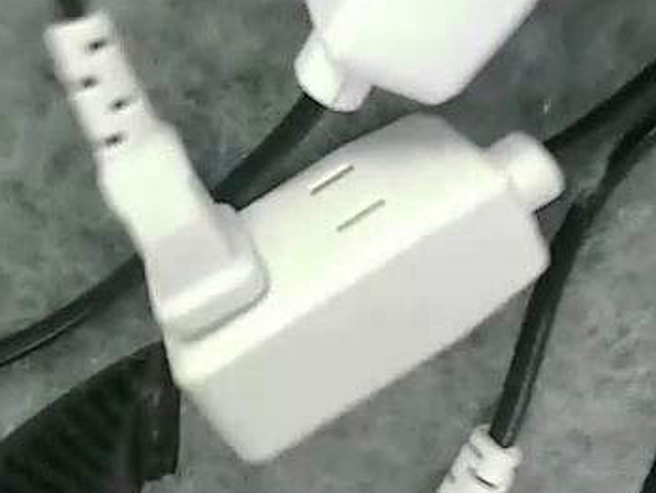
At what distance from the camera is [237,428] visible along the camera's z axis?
4.62 inches

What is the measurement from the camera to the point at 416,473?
0.157 metres

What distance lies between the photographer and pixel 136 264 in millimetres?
135

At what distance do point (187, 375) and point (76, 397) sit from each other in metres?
0.015

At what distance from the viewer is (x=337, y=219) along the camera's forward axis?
11.6cm

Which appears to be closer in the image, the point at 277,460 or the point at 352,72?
the point at 352,72

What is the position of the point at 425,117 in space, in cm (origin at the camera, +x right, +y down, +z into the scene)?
(1.4, -1.9, 12.6)

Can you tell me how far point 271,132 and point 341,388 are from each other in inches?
1.56

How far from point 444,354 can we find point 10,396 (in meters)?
0.075

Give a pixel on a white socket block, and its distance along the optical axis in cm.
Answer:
(367, 273), 11.1 cm

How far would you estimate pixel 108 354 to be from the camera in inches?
5.61

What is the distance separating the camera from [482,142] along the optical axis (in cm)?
13.2

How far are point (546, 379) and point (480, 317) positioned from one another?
0.039m

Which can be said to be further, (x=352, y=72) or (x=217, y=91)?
(x=217, y=91)

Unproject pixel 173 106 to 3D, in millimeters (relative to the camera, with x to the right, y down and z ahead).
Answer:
(-23, -21, 126)

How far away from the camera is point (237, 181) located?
0.426ft

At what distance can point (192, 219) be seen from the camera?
106 mm

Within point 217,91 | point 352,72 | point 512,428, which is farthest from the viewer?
point 512,428
